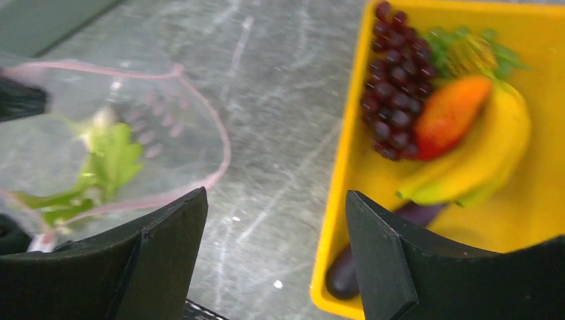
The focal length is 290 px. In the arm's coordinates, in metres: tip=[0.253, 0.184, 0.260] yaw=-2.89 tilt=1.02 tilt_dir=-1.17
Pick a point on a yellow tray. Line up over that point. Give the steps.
Yellow tray: pixel (520, 218)
Going straight down, the gripper lands at: (326, 197)
Offset right in the image ≈ 0.230 m
Offset up in the image ≈ -0.025 m
Image right, in the arm's axes = (cos(yaw), sin(yaw)) = (cos(-2.89), sin(-2.89)) = (-0.969, -0.249)
Image up, in the arm's axes = (-sin(yaw), cos(yaw)) = (0.249, -0.969)
Move = offset right × image right + offset up × image up = 0.230 × (-0.969, -0.249) + (-0.025) × (0.249, -0.969) = (-0.229, -0.033) m
Target = tip + move = (0.253, 0.184) + (-0.229, -0.033) = (0.024, 0.151) m
Length of the move = √((-0.229)² + (-0.033)²) = 0.231 m
Lined up before the move (within 0.02 m)? 0.231 ≥ 0.02, so no
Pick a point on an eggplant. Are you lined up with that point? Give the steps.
Eggplant: pixel (342, 286)
Going straight down, the gripper lands at: (326, 197)
Offset right in the image ≈ 0.021 m
Offset up in the image ≈ -0.098 m
Image right, in the arm's axes = (cos(yaw), sin(yaw)) = (cos(-2.89), sin(-2.89)) = (-0.969, -0.249)
Image up, in the arm's axes = (-sin(yaw), cos(yaw)) = (0.249, -0.969)
Move = offset right × image right + offset up × image up = 0.021 × (-0.969, -0.249) + (-0.098) × (0.249, -0.969) = (-0.045, 0.090) m
Target = tip + move = (0.253, 0.184) + (-0.045, 0.090) = (0.208, 0.274) m
Length of the move = √((-0.045)² + 0.090²) = 0.101 m
Lined up (within 0.02 m)? 0.101 ≥ 0.02, so no
